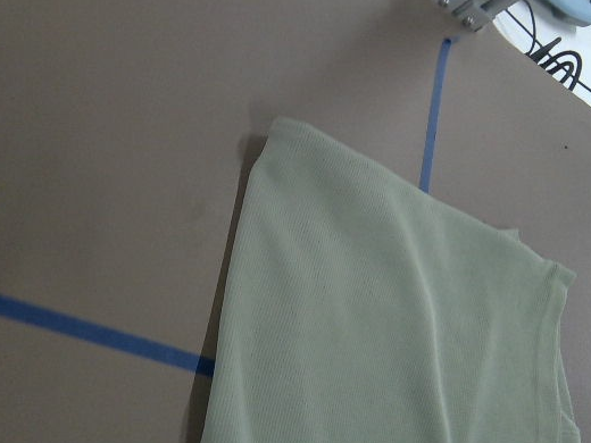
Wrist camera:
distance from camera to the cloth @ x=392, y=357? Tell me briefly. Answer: I'd say 37.1 centimetres.
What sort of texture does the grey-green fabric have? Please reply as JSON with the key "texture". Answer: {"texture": "fine ribbed lines"}
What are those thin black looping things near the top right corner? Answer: They look like black cables or wires.
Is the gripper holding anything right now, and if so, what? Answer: Nothing that can be seen
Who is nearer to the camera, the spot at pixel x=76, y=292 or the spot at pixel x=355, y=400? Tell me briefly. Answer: The closer one is the spot at pixel x=76, y=292.
